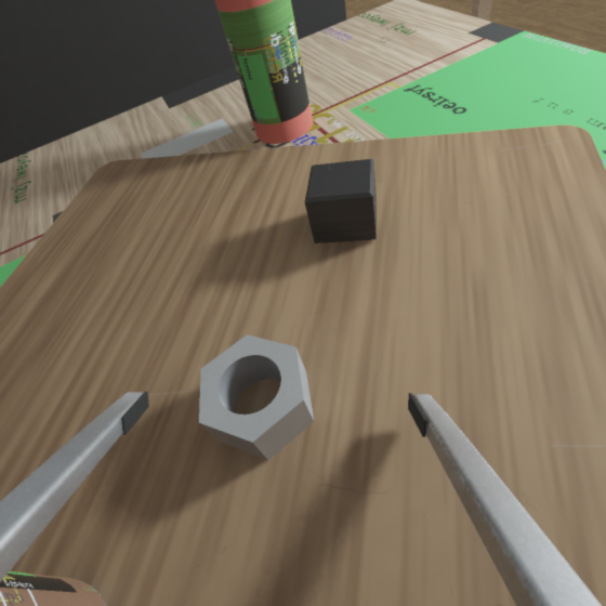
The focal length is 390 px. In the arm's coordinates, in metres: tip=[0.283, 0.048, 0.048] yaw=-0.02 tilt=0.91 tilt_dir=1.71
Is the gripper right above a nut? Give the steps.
Nut: pixel (239, 376)
Spot straight below the gripper: (289, 418)
Offset right in the image ≈ -0.019 m
Offset up in the image ≈ 0.016 m
Image right, in the arm's axes = (cos(yaw), sin(yaw)) = (cos(-0.02), sin(-0.02)) = (1.000, -0.020)
Image up, in the arm's axes = (-sin(yaw), cos(yaw)) = (0.020, 1.000)
Move = offset right × image right + offset up × image up = -0.019 × (1.000, -0.020) + 0.016 × (0.020, 1.000) = (-0.019, 0.016) m
Target = tip + move = (0.283, 0.048) + (-0.019, 0.016) = (0.264, 0.064) m
Distance to move = √((-0.019)² + 0.016²) = 0.025 m
Lined up (within 0.02 m)? 0.025 ≥ 0.02, so no
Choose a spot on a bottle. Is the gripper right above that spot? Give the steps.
Bottle: pixel (268, 66)
Spot straight below the gripper: (289, 418)
Offset right in the image ≈ -0.008 m
Offset up in the image ≈ 0.210 m
Image right, in the arm's axes = (cos(yaw), sin(yaw)) = (cos(-0.02), sin(-0.02)) = (1.000, -0.020)
Image up, in the arm's axes = (-sin(yaw), cos(yaw)) = (0.020, 1.000)
Move = offset right × image right + offset up × image up = -0.008 × (1.000, -0.020) + 0.210 × (0.020, 1.000) = (-0.004, 0.210) m
Target = tip + move = (0.283, 0.048) + (-0.004, 0.210) = (0.279, 0.258) m
Distance to move = √((-0.004)² + 0.210²) = 0.210 m
Lined up (within 0.02 m)? 0.210 ≥ 0.02, so no
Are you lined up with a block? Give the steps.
Block: pixel (342, 201)
Spot straight below the gripper: (289, 418)
Offset right in the image ≈ 0.029 m
Offset up in the image ≈ 0.095 m
Image right, in the arm's axes = (cos(yaw), sin(yaw)) = (cos(-0.02), sin(-0.02)) = (1.000, -0.020)
Image up, in the arm's axes = (-sin(yaw), cos(yaw)) = (0.020, 1.000)
Move = offset right × image right + offset up × image up = 0.029 × (1.000, -0.020) + 0.095 × (0.020, 1.000) = (0.031, 0.094) m
Target = tip + move = (0.283, 0.048) + (0.031, 0.094) = (0.314, 0.142) m
Distance to move = √(0.031² + 0.094²) = 0.099 m
Lined up (within 0.02 m)? 0.099 ≥ 0.02, so no
